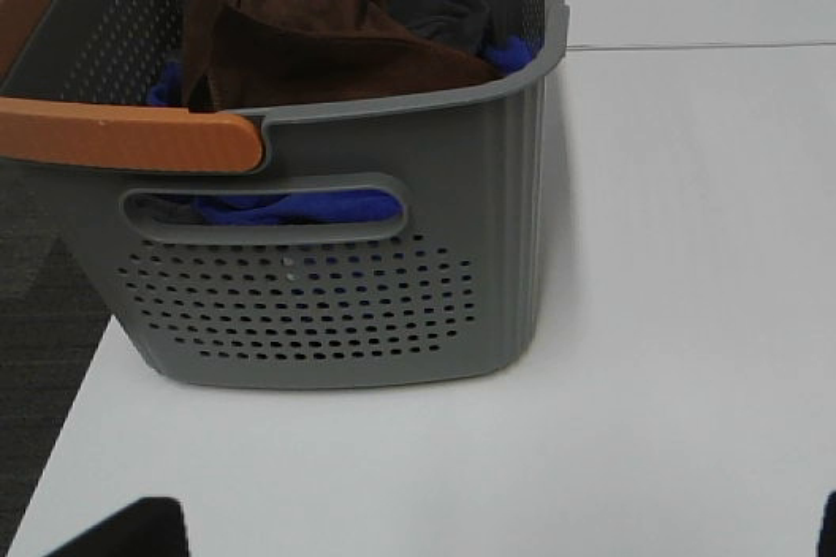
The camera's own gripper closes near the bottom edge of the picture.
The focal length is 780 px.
### How far left or right, up or down, and forward or back must the fingertips move to reach the orange handle?
left: 5.6 inches / up: 1.6 inches / forward: 8.4 inches

### quick one: wrist camera frame, up or down for the fingers to point at the dark brown towel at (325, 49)
up

### How big is the sideways gap from the hand to the dark brown towel, and which way?
left: 4.0 inches

### whats the distance gripper tips -> the grey perforated basket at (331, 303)
~11.4 inches

### What's the camera's distance to the dark brown towel?
~18.6 inches

